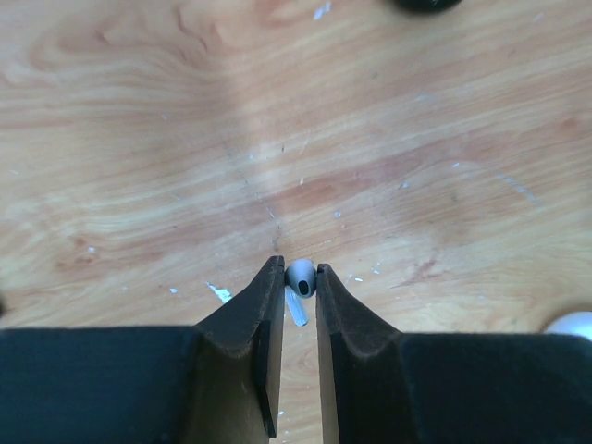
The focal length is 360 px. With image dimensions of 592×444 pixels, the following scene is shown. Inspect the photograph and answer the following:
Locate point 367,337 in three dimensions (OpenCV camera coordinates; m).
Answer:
(0.014, 0.023, 0.075)

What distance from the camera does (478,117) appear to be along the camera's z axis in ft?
0.623

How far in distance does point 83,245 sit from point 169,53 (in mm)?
116

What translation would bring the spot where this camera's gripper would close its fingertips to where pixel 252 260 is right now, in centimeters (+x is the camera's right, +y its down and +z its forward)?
(-2.7, 0.1, 5.6)

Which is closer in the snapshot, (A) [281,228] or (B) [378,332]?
(B) [378,332]

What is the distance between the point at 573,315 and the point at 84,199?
281 millimetres

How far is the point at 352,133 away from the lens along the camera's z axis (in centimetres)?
19.1

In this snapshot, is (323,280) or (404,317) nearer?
(323,280)

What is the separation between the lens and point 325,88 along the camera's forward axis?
186 millimetres

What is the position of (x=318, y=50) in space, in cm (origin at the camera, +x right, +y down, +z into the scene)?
(0.9, -8.9, 18.2)

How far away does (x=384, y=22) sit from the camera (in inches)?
7.09

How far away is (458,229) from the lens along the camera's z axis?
203 millimetres

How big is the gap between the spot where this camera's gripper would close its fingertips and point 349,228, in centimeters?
6.1

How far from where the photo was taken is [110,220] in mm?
200

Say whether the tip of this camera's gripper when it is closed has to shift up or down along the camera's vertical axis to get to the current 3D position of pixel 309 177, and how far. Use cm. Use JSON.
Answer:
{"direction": "up", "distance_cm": 4.4}

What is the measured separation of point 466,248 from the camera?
0.205 m

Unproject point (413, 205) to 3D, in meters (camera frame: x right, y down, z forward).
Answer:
(0.062, -0.011, 0.200)

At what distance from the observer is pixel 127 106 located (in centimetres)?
18.7

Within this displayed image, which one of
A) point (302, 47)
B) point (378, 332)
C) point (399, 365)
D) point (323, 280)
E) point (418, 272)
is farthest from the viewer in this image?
point (418, 272)

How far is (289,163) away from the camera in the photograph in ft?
0.637

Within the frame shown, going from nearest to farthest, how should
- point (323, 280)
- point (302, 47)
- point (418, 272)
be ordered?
point (323, 280)
point (302, 47)
point (418, 272)

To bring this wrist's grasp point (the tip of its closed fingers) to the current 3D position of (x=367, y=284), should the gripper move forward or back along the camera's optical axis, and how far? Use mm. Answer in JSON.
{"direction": "forward", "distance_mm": 59}

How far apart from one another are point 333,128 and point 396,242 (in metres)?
0.072

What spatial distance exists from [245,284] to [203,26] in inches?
5.43

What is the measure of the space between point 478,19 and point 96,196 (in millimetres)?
221

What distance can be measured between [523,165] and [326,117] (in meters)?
0.111
